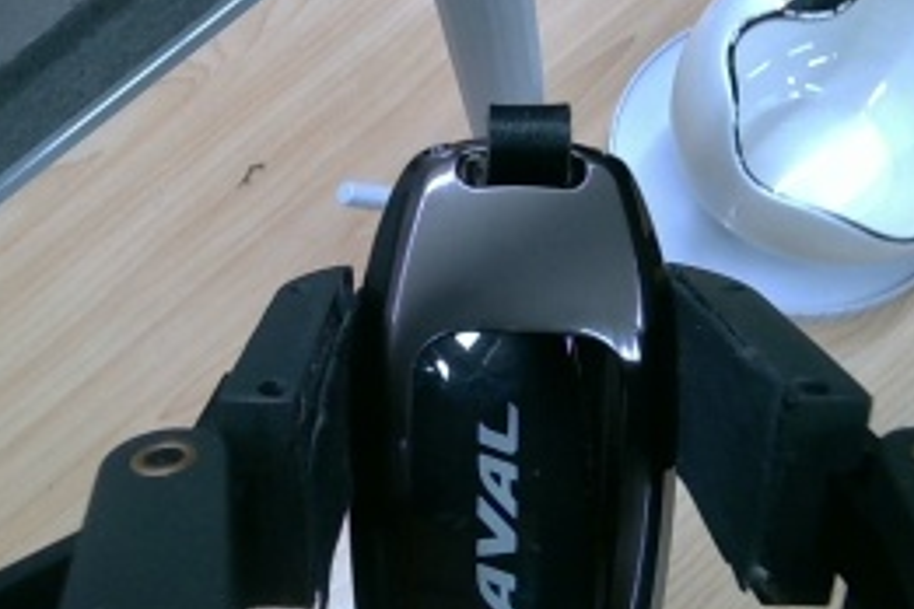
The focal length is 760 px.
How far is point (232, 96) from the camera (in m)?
0.45
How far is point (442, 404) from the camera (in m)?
0.09
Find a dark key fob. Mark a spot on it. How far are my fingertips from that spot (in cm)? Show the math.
Where the fingertips would meet: pixel (500, 327), depth ≈ 11.2 cm
Dark key fob: pixel (516, 390), depth ≈ 9.1 cm
Ahead = object depth - fingertip depth = 9.1 - 11.2 = -2.1 cm
Right of the fingertips ≈ 0.0 cm
Down from the fingertips ≈ 0.6 cm
Total distance = sqrt(ahead^2 + right^2 + down^2) = sqrt((-2.1)^2 + 0.0^2 + 0.6^2) = 2.2 cm
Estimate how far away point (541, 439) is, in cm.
9.1
